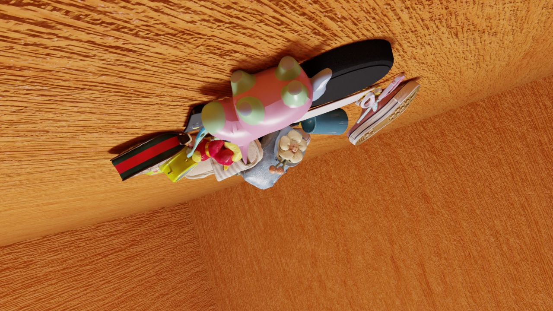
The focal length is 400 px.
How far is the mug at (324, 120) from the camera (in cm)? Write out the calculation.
Edge pixels: (304, 131), (347, 116)
Real size across the line of sight ~ 12.6 cm
Size in the image = sqrt((347 - 304)**2 + (131 - 116)**2) = 46 px
Depth = focal length * real size / size in the image = 400 * 12.6 / 46 = 109.6 cm
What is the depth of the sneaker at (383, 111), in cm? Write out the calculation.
Edge pixels: (350, 142), (418, 83)
Real size across the line of sight ~ 25.2 cm
Size in the image = sqrt((418 - 350)**2 + (142 - 83)**2) = 90 px
Depth = focal length * real size / size in the image = 400 * 25.2 / 90 = 112.0 cm
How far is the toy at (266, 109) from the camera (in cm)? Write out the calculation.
Edge pixels: (327, 68), (244, 162)
Real size across the line of sight ~ 19.9 cm
Size in the image = sqrt((327 - 244)**2 + (162 - 68)**2) = 125 px
Depth = focal length * real size / size in the image = 400 * 19.9 / 125 = 63.7 cm
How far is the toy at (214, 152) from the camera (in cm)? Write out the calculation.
Edge pixels: (197, 146), (241, 159)
Real size across the line of sight ~ 10.4 cm
Size in the image = sqrt((241 - 197)**2 + (159 - 146)**2) = 46 px
Depth = focal length * real size / size in the image = 400 * 10.4 / 46 = 90.4 cm
